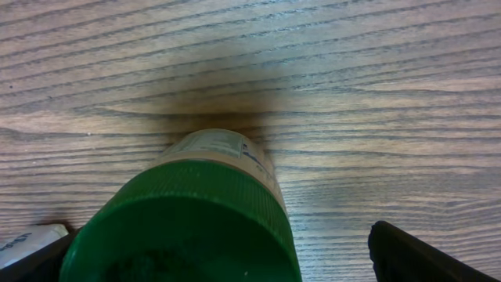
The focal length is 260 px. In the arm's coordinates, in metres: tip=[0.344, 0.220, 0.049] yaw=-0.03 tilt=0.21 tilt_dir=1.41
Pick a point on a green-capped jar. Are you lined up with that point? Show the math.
Green-capped jar: pixel (188, 227)
Going straight down, the gripper lands at: (245, 178)
Offset right in the picture ~ -0.016 m
Offset up in the picture ~ 0.021 m (as if seen from straight overhead; perspective puts the point's pixel below the landing spot)
Picture right, in the arm's axes = (cos(yaw), sin(yaw)) = (cos(-0.03), sin(-0.03)) = (1.000, -0.030)
Picture up, in the arm's axes = (-sin(yaw), cos(yaw)) = (0.030, 1.000)
Move = offset right * picture right + offset up * picture up = -0.016 * (1.000, -0.030) + 0.021 * (0.030, 1.000) = (-0.015, 0.021) m
Target = tip + move = (0.344, 0.220) + (-0.015, 0.021) = (0.329, 0.241) m
Length of the move = sqrt((-0.015)**2 + 0.021**2) = 0.026 m
Lined up (within 0.02 m)? 0.026 >= 0.02, so no
